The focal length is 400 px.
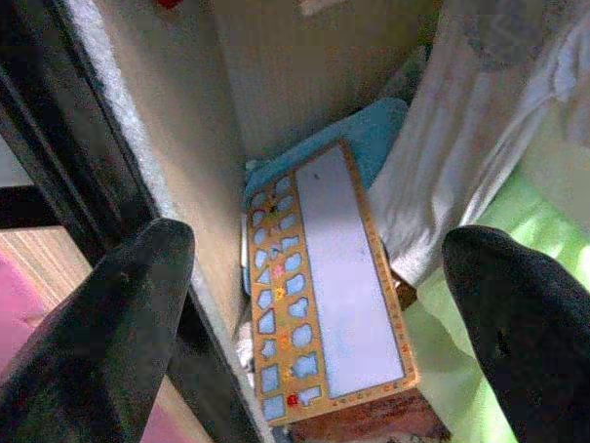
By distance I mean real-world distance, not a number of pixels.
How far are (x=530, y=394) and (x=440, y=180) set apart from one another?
1.258 feet

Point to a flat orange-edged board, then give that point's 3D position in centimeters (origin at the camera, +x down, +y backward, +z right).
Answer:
(332, 287), at (8.2, -49.6, 4.6)

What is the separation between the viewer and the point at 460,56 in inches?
15.06

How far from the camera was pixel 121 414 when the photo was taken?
0.063 m

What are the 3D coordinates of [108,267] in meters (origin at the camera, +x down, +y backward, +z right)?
(0.008, -0.073, -0.034)

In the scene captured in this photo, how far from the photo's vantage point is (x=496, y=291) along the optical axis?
7.5 centimetres

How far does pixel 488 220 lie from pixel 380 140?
22.7cm

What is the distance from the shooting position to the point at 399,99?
22.01 inches

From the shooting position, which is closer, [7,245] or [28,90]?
[28,90]

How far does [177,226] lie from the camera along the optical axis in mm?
96

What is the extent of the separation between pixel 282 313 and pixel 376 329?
0.451 feet

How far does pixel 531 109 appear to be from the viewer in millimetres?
301

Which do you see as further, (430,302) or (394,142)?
(394,142)

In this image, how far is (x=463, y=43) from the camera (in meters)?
0.377

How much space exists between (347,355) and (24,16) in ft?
1.364

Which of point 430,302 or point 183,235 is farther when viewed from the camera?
point 430,302

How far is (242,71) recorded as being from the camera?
0.614 m

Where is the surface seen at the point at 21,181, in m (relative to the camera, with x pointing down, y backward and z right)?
(-0.015, -0.145, -0.100)
